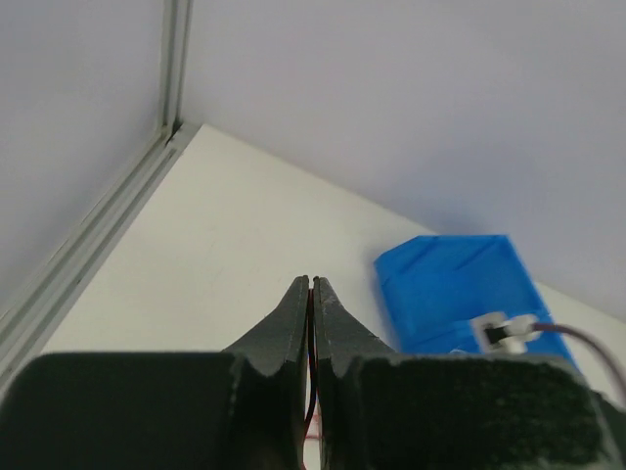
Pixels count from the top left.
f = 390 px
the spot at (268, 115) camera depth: 66 centimeters
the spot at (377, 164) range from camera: 69 centimeters
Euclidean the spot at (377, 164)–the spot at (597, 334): 60 centimeters
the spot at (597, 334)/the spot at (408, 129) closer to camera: the spot at (408, 129)
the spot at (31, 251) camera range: 47 centimeters
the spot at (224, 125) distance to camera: 70 centimeters
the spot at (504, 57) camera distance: 50 centimeters
